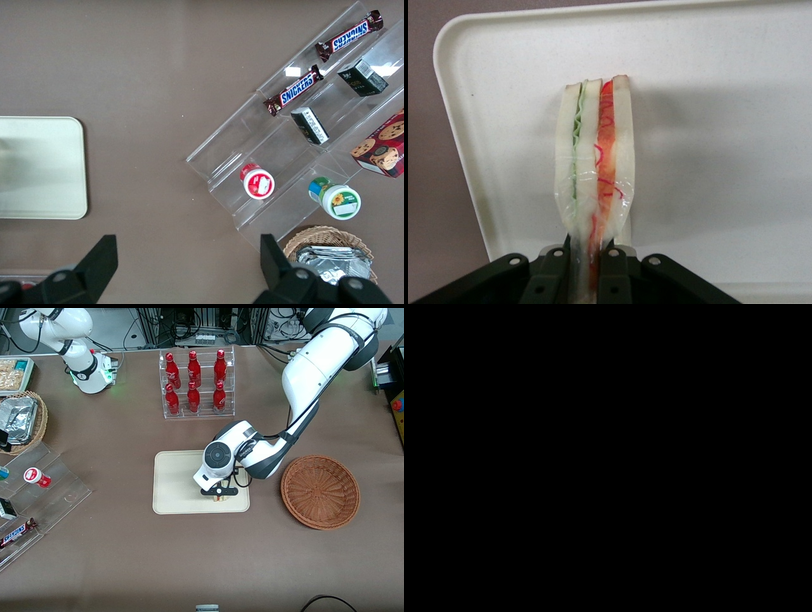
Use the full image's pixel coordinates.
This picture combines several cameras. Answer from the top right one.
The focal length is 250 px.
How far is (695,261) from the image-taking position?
0.238 m

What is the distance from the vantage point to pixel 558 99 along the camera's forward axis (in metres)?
0.190

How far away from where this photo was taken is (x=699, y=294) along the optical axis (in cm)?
8.8

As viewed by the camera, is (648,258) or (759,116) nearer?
(648,258)

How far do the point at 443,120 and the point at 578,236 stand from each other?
159 mm

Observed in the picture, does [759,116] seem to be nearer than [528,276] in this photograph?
No

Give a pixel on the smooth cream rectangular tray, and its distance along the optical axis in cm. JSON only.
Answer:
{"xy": [711, 114], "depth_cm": 19.0}

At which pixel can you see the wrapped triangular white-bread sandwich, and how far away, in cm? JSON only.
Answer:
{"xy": [594, 165], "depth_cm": 14.4}

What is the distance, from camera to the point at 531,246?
23.9cm

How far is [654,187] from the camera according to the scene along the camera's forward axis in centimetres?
21.3

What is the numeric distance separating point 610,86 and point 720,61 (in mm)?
82

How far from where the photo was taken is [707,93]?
0.605ft

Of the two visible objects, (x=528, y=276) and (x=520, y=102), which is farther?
(x=520, y=102)

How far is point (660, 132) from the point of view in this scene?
0.196m

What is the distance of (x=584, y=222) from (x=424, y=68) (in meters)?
0.176

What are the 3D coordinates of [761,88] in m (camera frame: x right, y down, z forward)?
(0.112, -0.050, 0.182)

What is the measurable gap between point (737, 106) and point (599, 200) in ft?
0.432

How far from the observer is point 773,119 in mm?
189

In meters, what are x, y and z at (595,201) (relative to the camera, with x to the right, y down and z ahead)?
(-0.009, 0.025, 0.133)
